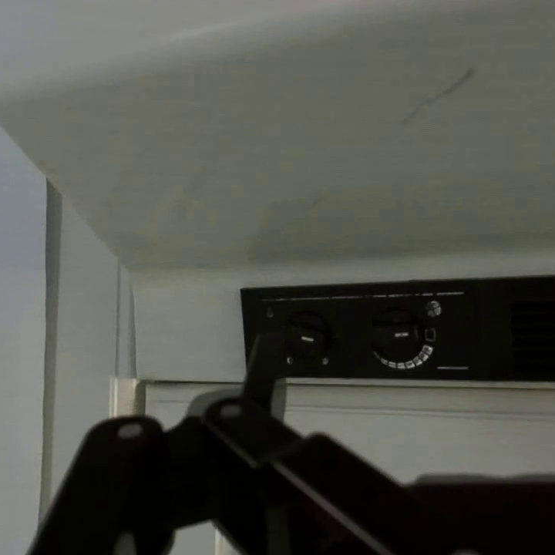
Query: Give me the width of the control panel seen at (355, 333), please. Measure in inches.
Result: 1.9 in
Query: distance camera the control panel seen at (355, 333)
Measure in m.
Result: 0.298 m
